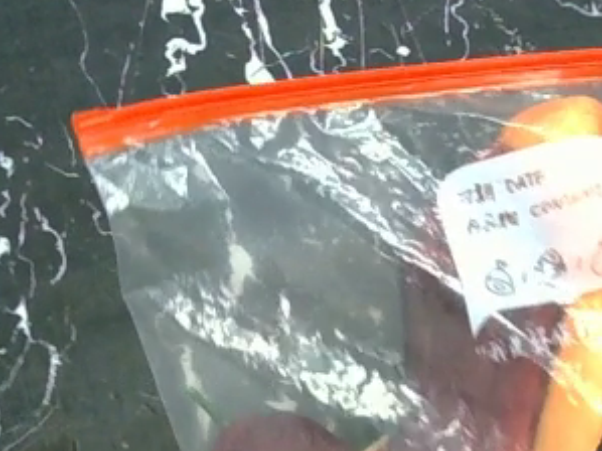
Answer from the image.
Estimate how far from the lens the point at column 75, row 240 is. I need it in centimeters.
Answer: 41.8
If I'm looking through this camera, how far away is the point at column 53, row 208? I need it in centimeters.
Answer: 42.4
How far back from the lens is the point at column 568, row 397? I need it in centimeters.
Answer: 27.5
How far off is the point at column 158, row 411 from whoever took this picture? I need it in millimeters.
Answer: 384
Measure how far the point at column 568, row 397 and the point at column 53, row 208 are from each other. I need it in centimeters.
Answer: 26.1
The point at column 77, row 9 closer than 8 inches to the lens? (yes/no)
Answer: No
